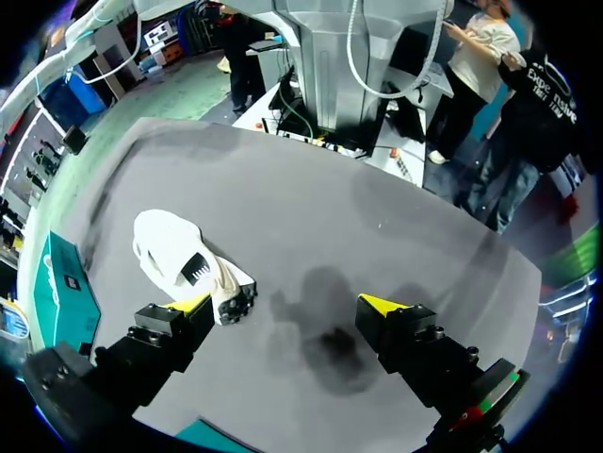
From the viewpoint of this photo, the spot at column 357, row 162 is 38.2 cm away.
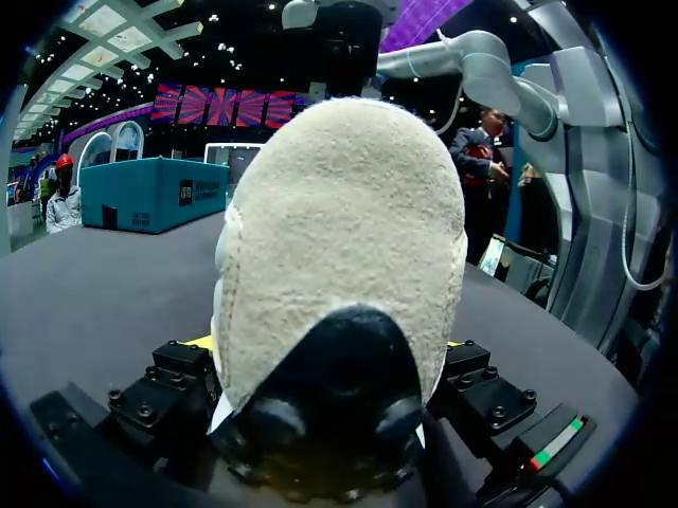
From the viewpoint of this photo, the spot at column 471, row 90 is 31.3 cm away.
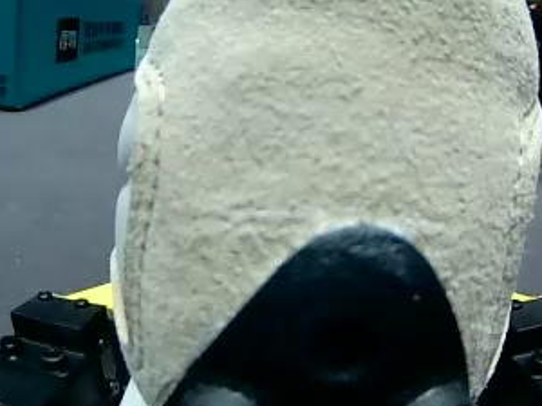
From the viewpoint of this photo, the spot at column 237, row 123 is 4.7 cm away.
